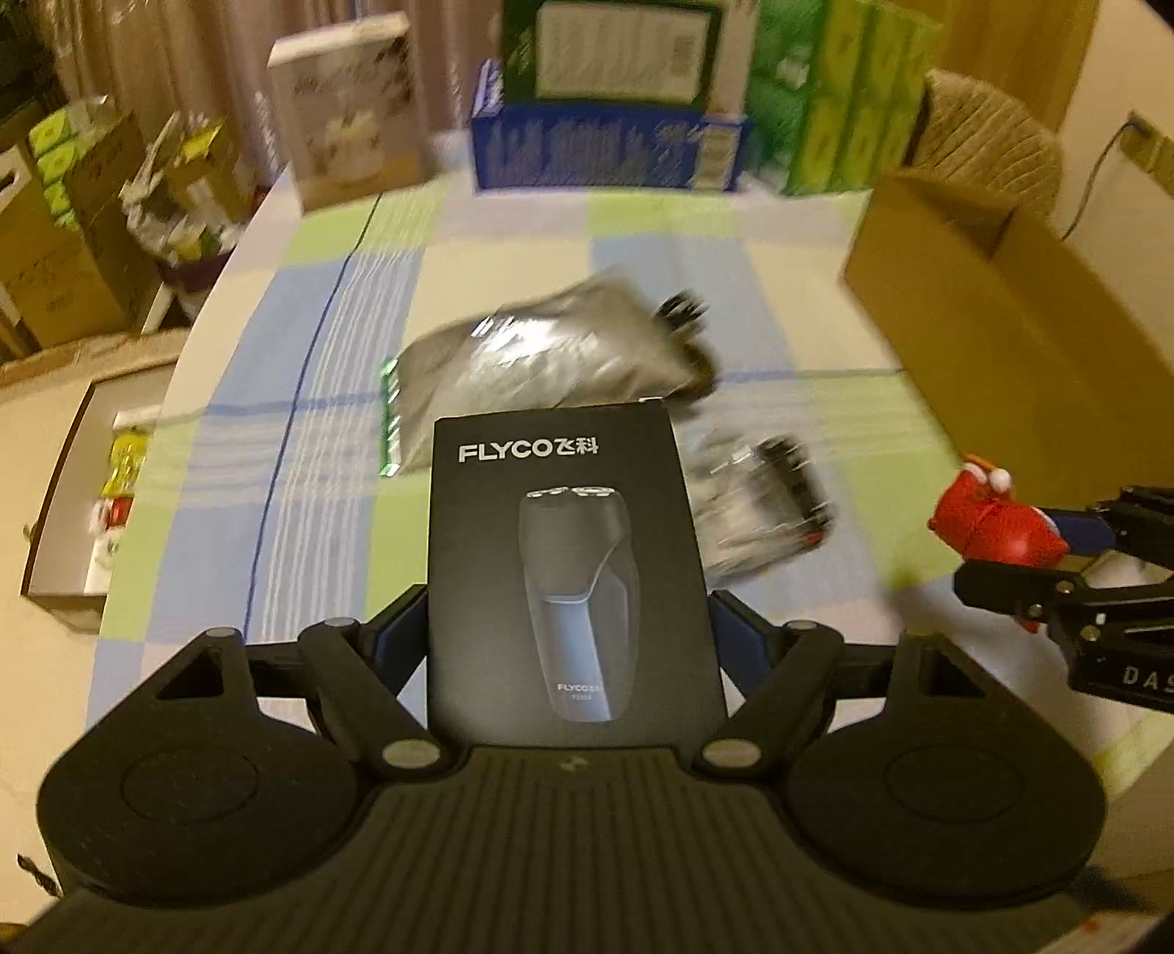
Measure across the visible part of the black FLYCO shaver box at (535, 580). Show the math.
Actual span ≈ 6.8 cm
Endpoints: (428, 580), (703, 580)
Span in pixels = 703 - 428 = 275 px
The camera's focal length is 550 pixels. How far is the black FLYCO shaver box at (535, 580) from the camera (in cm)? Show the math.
Distance from the camera = focal length × actual span / span in pixels = 550 × 6.8 / 275 = 13.6 cm
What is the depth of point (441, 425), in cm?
15.9
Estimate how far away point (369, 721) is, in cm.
6.6
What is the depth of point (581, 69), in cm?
40.5
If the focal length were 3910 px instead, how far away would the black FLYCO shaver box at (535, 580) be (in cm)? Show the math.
Distance from the camera = focal length × actual span / span in pixels = 3910 × 6.8 / 275 = 96.7 cm
